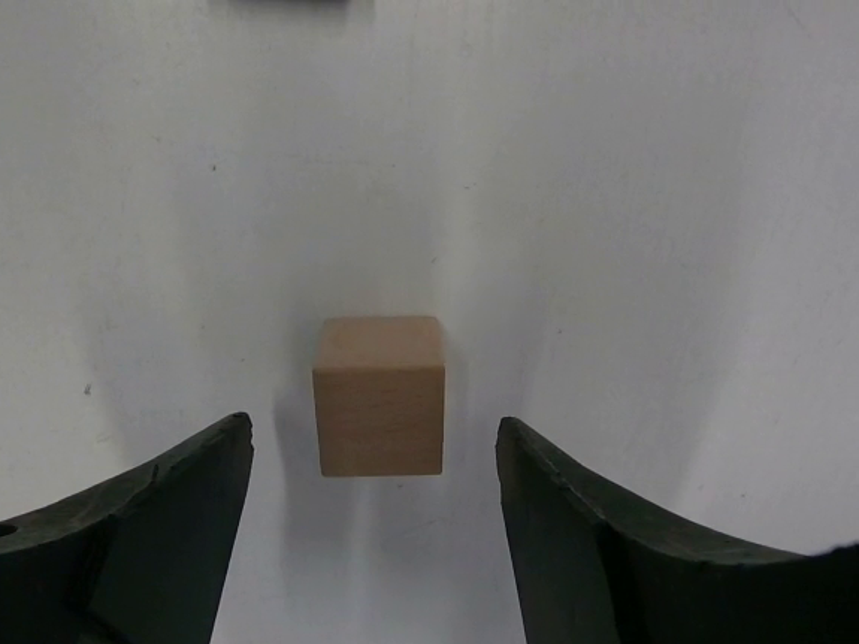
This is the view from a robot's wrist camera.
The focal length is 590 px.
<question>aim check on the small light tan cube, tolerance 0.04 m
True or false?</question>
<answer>true</answer>
